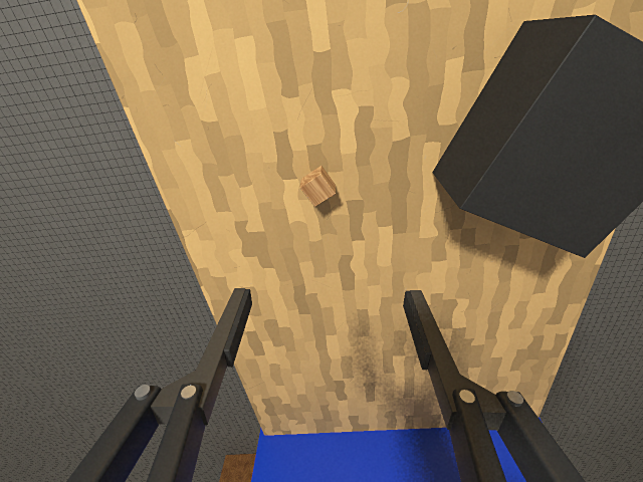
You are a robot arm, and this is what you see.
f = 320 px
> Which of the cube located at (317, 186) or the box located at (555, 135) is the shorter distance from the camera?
box
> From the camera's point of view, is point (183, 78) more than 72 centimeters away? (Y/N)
N
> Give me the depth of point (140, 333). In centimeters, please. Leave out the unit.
159.5
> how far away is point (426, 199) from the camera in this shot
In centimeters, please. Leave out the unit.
38.7
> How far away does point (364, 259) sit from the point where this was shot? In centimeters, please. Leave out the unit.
43.7
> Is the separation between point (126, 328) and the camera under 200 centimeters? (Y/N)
Y
